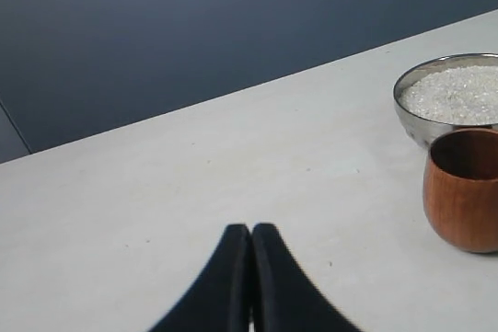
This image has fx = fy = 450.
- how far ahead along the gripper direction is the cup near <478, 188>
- 17.4 cm or so.
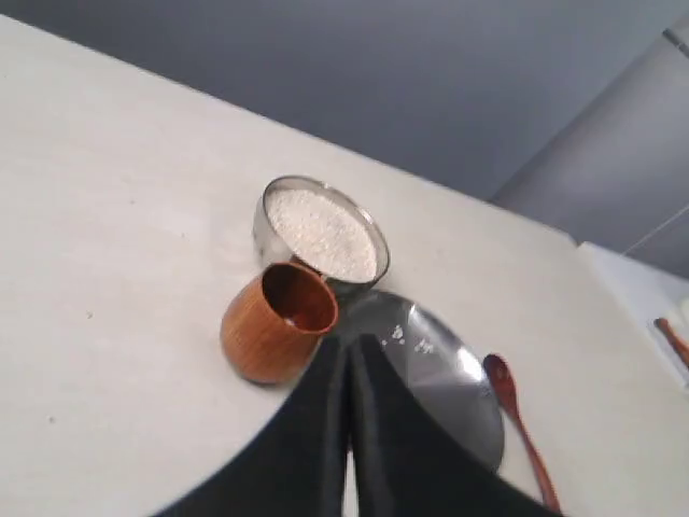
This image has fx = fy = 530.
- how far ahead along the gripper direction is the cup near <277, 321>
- 21.4 cm or so.
